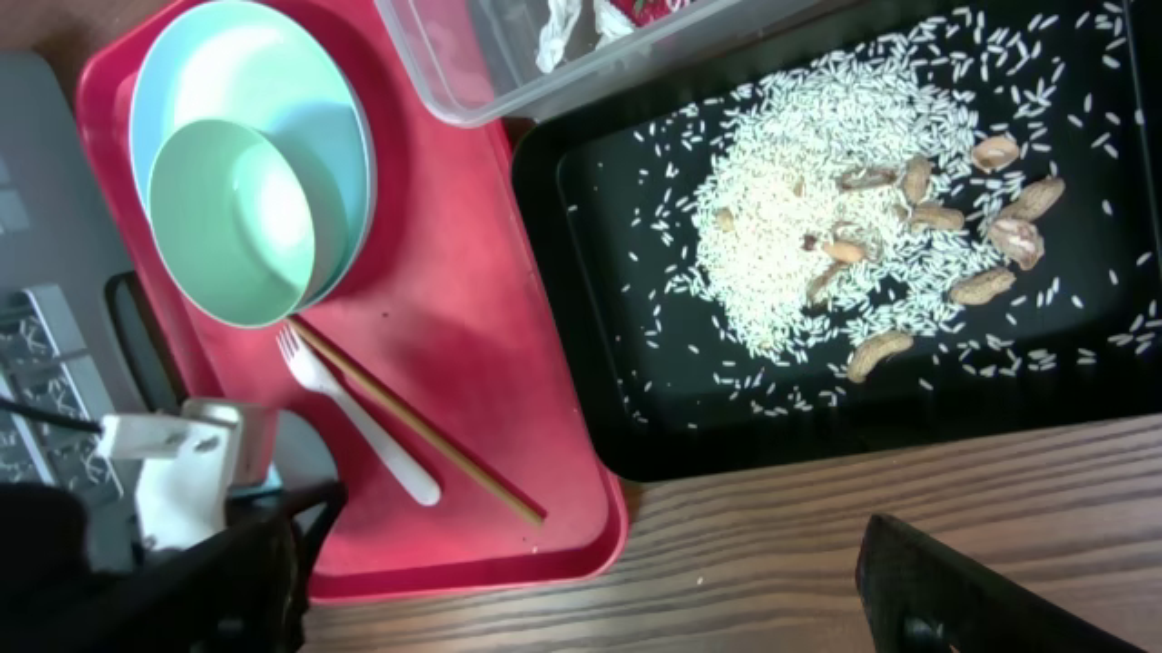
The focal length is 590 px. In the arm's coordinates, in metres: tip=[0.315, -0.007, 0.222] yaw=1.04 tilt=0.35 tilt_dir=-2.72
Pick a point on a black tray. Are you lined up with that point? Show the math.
Black tray: pixel (583, 155)
Going straight down, the gripper lands at: (700, 297)
Offset right in the picture ≈ -0.064 m
Offset up in the picture ≈ 0.073 m
Picture right, in the arm's axes = (cos(yaw), sin(yaw)) = (cos(1.04), sin(1.04)) = (0.506, 0.862)
Picture up, in the arm's axes = (-sin(yaw), cos(yaw)) = (-0.862, 0.506)
Move = offset right × picture right + offset up × picture up = -0.064 × (0.506, 0.862) + 0.073 × (-0.862, 0.506) = (-0.095, -0.018) m
Goal = tip + move = (0.315, -0.007) + (-0.095, -0.018) = (0.220, -0.025) m
Distance to move = √((-0.095)² + (-0.018)²) = 0.097 m
Lined up (within 0.02 m)? 0.097 ≥ 0.02, so no
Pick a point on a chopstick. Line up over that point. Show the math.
Chopstick: pixel (329, 352)
Going straight down, the gripper lands at: (700, 297)
Offset right in the picture ≈ -0.236 m
Offset up in the picture ≈ -0.050 m
Picture right, in the arm's axes = (cos(yaw), sin(yaw)) = (cos(1.04), sin(1.04)) = (0.506, 0.862)
Picture up, in the arm's axes = (-sin(yaw), cos(yaw)) = (-0.862, 0.506)
Move = offset right × picture right + offset up × picture up = -0.236 × (0.506, 0.862) + (-0.050) × (-0.862, 0.506) = (-0.076, -0.229) m
Goal = tip + move = (0.315, -0.007) + (-0.076, -0.229) = (0.239, -0.236) m
Distance to move = √((-0.076)² + (-0.229)²) = 0.241 m
Lined up to begin with (within 0.02 m)? 0.241 ≥ 0.02, so no
